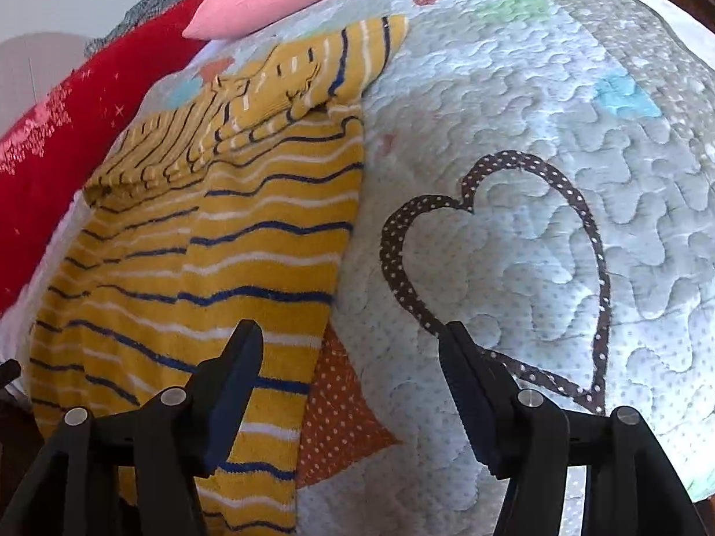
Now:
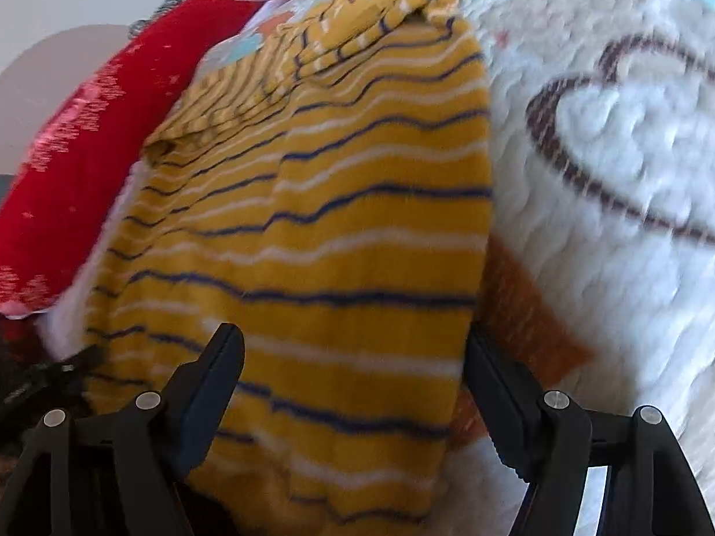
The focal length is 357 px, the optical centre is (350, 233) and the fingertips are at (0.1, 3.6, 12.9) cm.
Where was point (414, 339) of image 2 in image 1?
[269, 411]
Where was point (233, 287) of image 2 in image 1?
[149, 350]
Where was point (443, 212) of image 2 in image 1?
[295, 315]
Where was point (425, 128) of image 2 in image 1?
[298, 233]
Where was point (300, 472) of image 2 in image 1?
[202, 493]
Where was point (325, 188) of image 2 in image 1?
[217, 279]
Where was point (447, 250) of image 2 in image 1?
[292, 346]
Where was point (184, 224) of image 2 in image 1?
[114, 278]
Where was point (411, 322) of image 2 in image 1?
[268, 398]
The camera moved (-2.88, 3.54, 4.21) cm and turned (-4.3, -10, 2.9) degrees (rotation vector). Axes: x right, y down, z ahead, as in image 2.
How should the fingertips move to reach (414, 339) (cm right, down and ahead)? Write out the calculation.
Match in image 1: (269, 411)
Lens distortion: too large to triangulate
Depth: about 11.2 cm
Right of the camera: about 2.1 cm
Down from the camera: about 3.5 cm
Offset = (right, down, depth) - fingertips = (2.1, 3.5, 11.2) - (0.1, 3.6, 12.9) = (2.0, -0.1, -1.7) cm
Would the fingertips close on that exact spot? yes
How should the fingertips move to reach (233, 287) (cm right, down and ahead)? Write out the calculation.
Match in image 1: (149, 350)
Lens distortion: too large to triangulate
Depth: about 16.7 cm
Right of the camera: about -5.7 cm
Down from the camera: about 2.7 cm
Offset = (right, down, depth) - fingertips = (-5.7, 2.7, 16.7) - (0.1, 3.6, 12.9) = (-5.8, -0.9, 3.8) cm
Would the fingertips close on that exact spot? no
